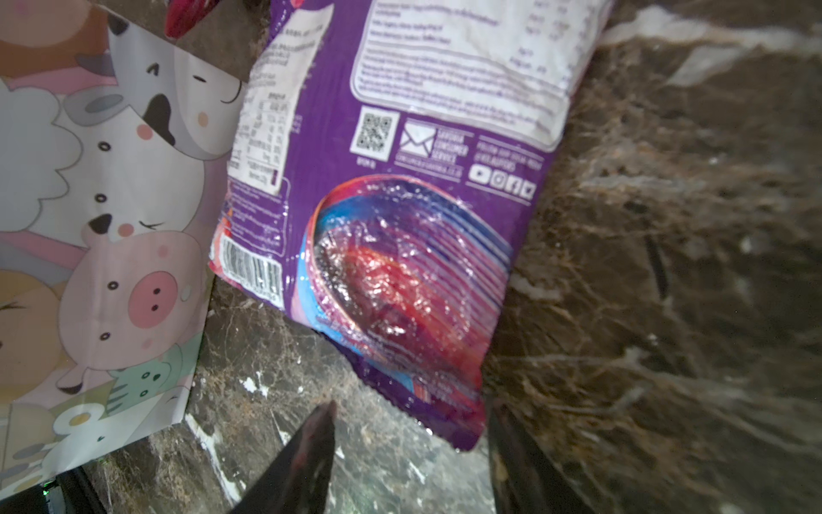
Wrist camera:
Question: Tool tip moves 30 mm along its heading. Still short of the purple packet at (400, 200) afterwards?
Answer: No

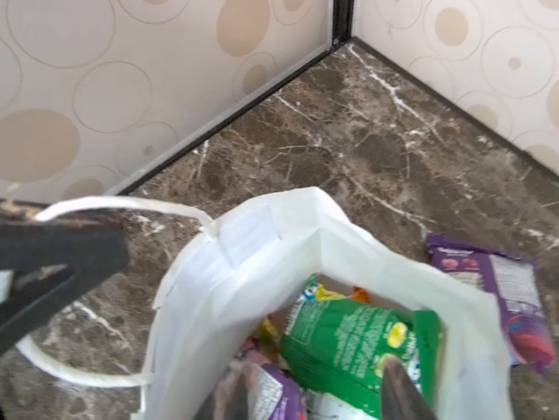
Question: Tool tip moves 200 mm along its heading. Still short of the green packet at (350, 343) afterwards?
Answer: No

